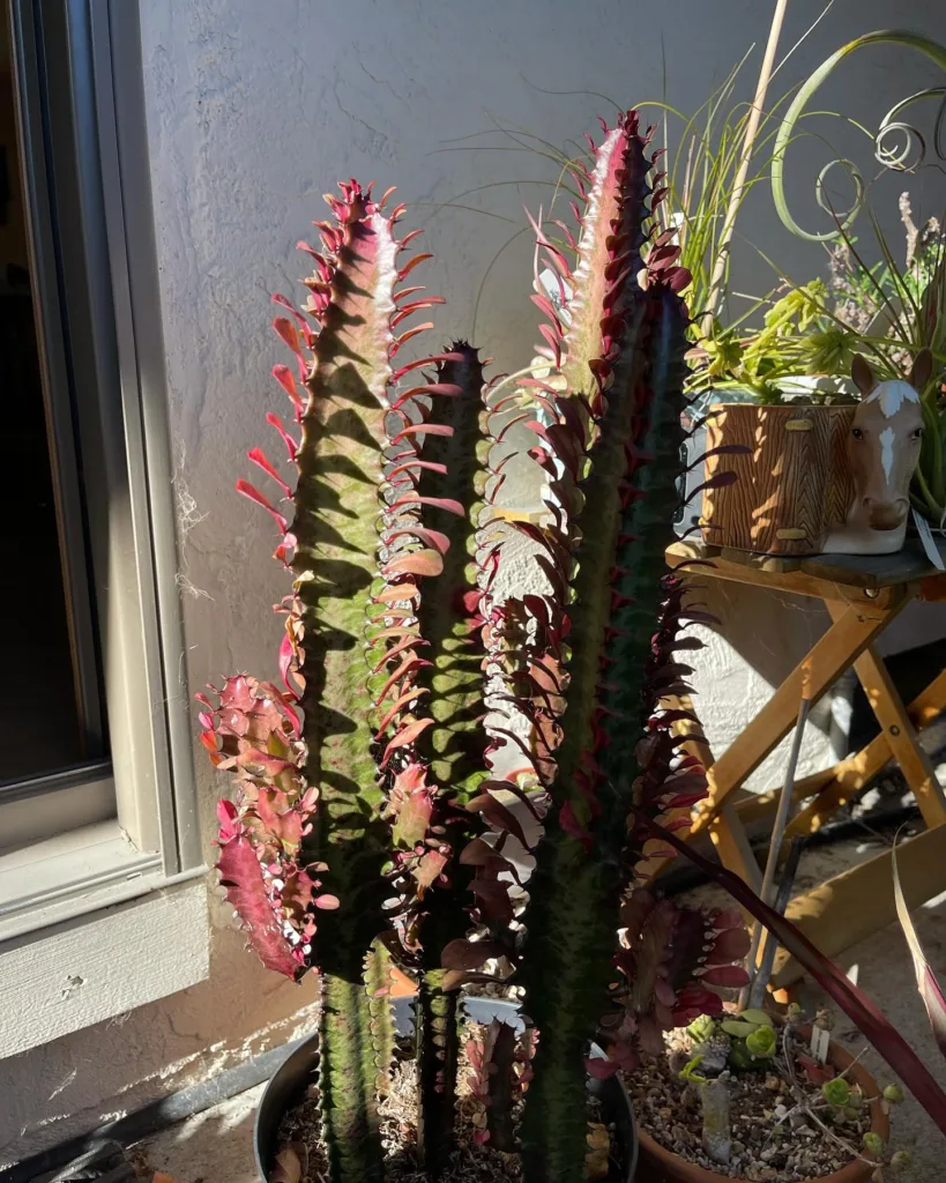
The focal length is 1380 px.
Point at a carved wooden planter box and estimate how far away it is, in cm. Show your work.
Pixel: (777, 477)
Edge pixels: (742, 549), (812, 407)
Size in the image = √((812 - 742)² + (549 - 407)²) = 158 px
True size ≈ 13.0 cm
Depth = focal length × true size / size in the image = 1380 × 13.0 / 158 = 113.5 cm
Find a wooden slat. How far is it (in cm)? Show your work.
Pixel: (787, 702)
Edge pixels: (692, 831), (902, 596)
Size in the image = √((902 - 692)² + (831 - 596)²) = 315 px
True size ≈ 29.7 cm
Depth = focal length × true size / size in the image = 1380 × 29.7 / 315 = 130.1 cm
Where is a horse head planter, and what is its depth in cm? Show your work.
Pixel: (816, 470)
Edge pixels: (700, 518), (923, 430)
Size in the image = √((923 - 700)² + (518 - 430)²) = 240 px
True size ≈ 19.6 cm
Depth = focal length × true size / size in the image = 1380 × 19.6 / 240 = 112.7 cm
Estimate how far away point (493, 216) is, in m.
1.266
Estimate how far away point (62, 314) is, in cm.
108.8
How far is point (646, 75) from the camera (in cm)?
137.1
